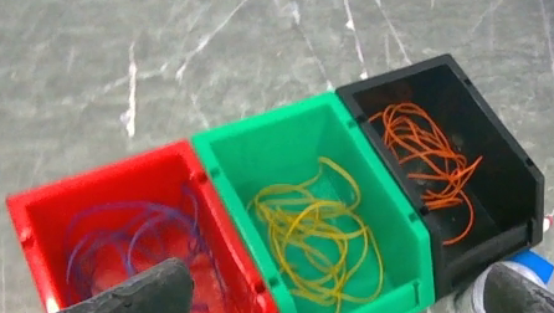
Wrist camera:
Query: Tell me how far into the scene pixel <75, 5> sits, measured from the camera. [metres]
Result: 0.560 metres.
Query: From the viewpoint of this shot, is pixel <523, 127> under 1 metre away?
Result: Yes.
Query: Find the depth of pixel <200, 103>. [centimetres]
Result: 51.2 centimetres.
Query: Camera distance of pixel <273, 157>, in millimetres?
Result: 441 millimetres.
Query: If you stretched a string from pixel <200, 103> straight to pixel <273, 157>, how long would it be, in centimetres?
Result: 10.8 centimetres.
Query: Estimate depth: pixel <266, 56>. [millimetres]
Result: 552 millimetres.
